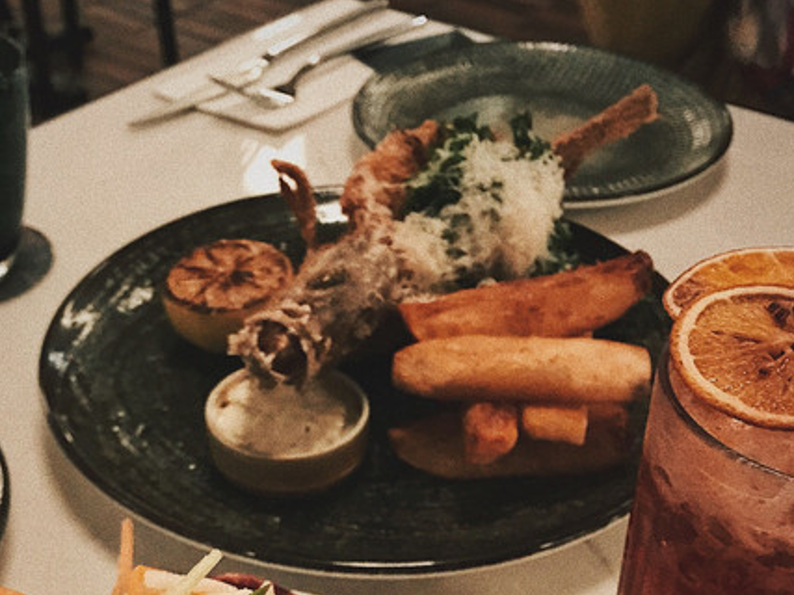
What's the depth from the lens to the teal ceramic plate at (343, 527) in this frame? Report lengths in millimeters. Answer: 609
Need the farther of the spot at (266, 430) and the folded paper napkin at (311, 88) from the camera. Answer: folded paper napkin at (311, 88)
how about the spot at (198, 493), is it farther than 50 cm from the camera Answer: Yes.
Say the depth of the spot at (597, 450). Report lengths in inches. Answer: 24.5
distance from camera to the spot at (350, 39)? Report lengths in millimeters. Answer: 975
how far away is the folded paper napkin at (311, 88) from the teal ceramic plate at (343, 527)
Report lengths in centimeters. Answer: 41.9
